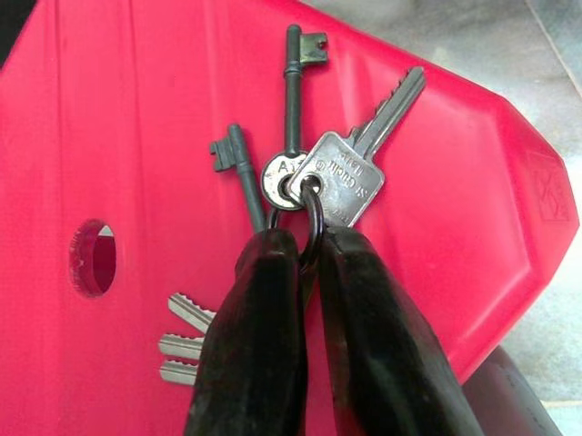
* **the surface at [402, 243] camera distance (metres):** 0.10
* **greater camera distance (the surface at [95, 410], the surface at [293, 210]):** surface at [95, 410]
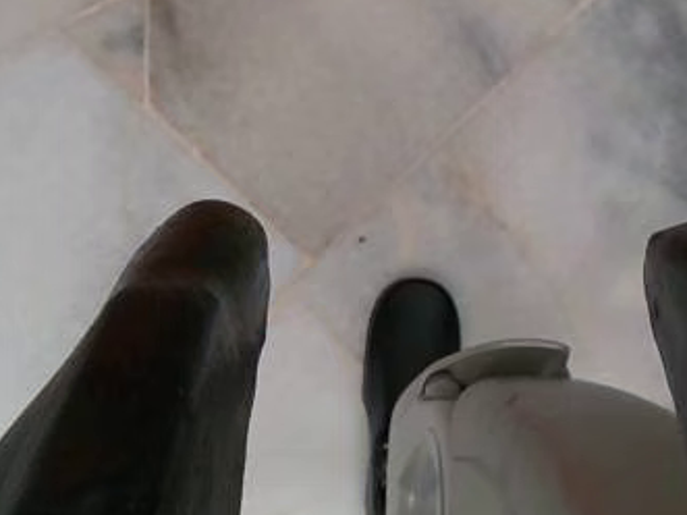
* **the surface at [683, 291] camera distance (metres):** 0.09
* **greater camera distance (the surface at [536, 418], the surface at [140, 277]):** surface at [536, 418]
